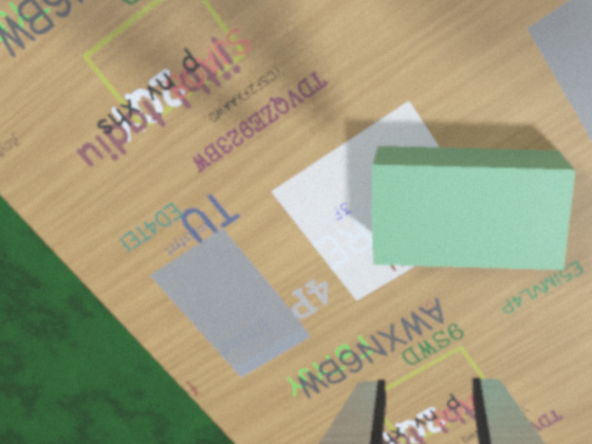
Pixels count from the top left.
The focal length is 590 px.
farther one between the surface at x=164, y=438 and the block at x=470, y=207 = the surface at x=164, y=438
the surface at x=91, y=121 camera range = 26.9 centimeters
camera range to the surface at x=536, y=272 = 25.3 centimeters
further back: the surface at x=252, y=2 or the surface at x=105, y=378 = the surface at x=105, y=378
